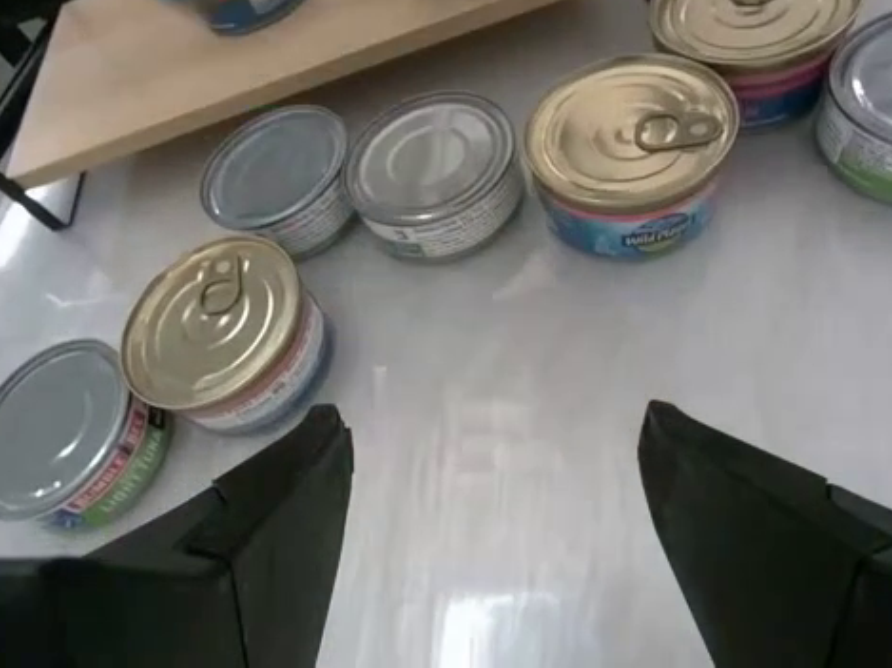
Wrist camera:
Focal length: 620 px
Prompt: How far is the gripped tuna can at x=434, y=170 from where the picture was taken in cm?
Response: 29.8

Prompt: How wide is the salmon tin at x=227, y=334 from the gripper's point of view in cm?
Response: 8.3

Prompt: What's the depth to the gold-lidded tin at x=759, y=29 in cm?
Response: 26.7

